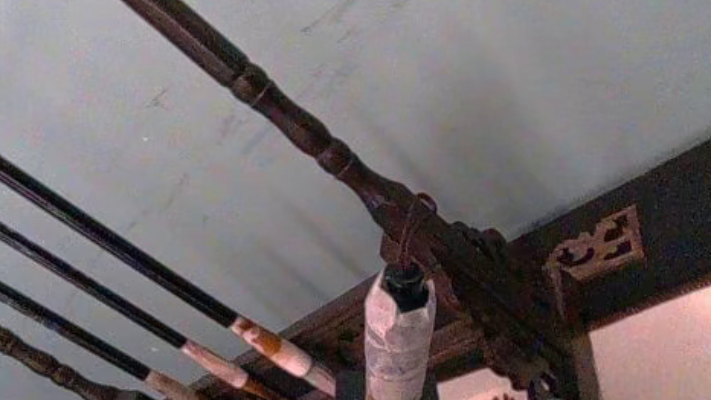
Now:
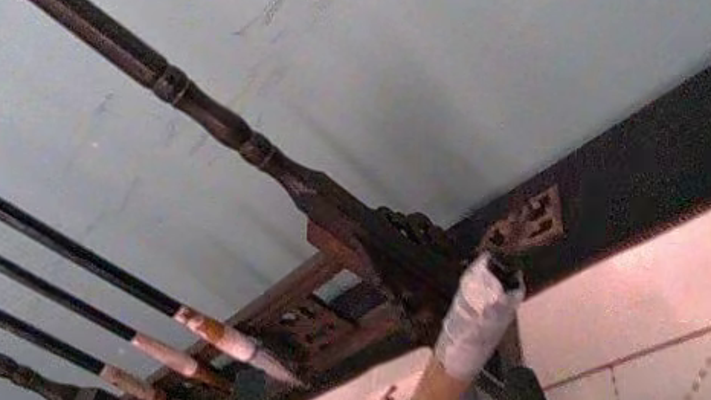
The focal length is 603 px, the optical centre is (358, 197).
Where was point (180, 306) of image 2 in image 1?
[236, 316]
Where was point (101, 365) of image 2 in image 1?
[147, 371]
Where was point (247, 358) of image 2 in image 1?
[302, 373]
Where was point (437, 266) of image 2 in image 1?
[509, 286]
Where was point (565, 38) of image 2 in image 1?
[656, 49]
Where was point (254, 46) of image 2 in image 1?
[320, 44]
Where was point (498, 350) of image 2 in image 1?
[572, 379]
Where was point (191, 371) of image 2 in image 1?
[241, 383]
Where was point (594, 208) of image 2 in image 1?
[679, 232]
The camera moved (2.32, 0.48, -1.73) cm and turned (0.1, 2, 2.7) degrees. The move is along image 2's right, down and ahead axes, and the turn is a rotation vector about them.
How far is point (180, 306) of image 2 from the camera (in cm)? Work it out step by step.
Same point in image 1: (236, 316)
Lens distortion: small
Without the rotation = (236, 316) rotated by (-0.1, -2, -2.7) degrees = (220, 324)
Disparity in x = 220 - 180 = 40 px
Pixels from centre = 220 - 358 = -138 px
Depth = (focal length × move right - pixels from centre × move ahead) / disparity = (603 × 2.32 - (-138) × (-1.73)) / 40 = (1398.96 - 238.74) / 40 = 1160.22 / 40 = 29.0 cm
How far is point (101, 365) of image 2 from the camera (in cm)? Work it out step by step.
Same point in image 1: (147, 371)
Lens distortion: small
Without the rotation = (147, 371) rotated by (-0.1, -2, -2.7) degrees = (132, 385)
Disparity in x = 132 - 101 = 31 px
Pixels from centre = 132 - 358 = -226 px
Depth = (focal length × move right - pixels from centre × move ahead) / disparity = (603 × 2.32 - (-226) × (-1.73)) / 31 = (1398.96 - 390.98) / 31 = 1007.98 / 31 = 32.5 cm
